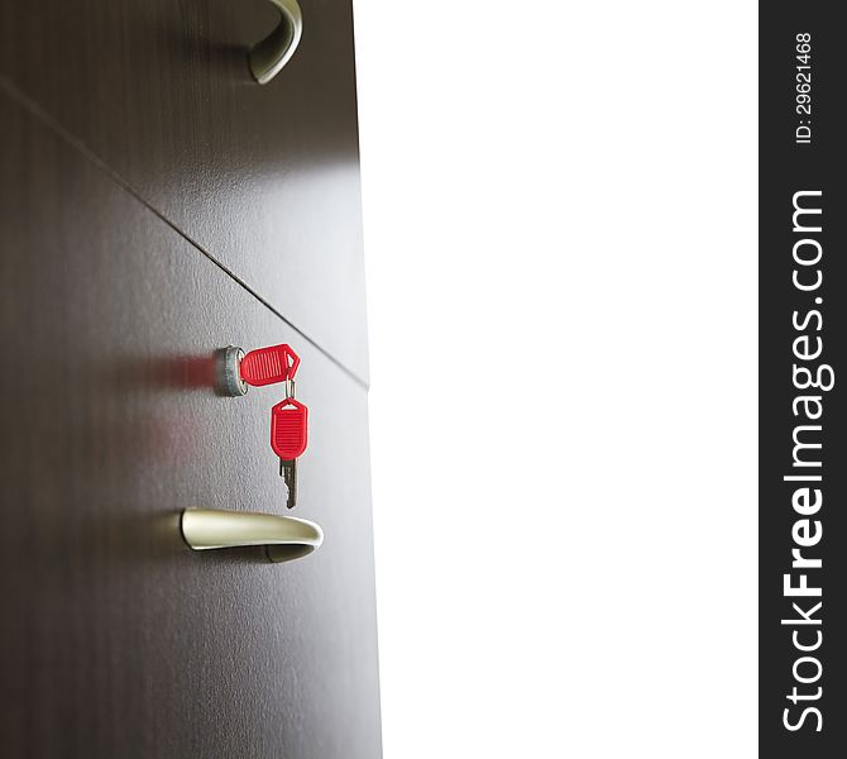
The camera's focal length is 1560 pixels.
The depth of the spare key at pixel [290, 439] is 75.4 cm.
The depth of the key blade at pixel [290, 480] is 77.0 cm.
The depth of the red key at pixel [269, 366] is 72.3 cm.
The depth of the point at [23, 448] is 50.8 cm.
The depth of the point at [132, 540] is 58.2 cm.
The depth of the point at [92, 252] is 55.5 cm.
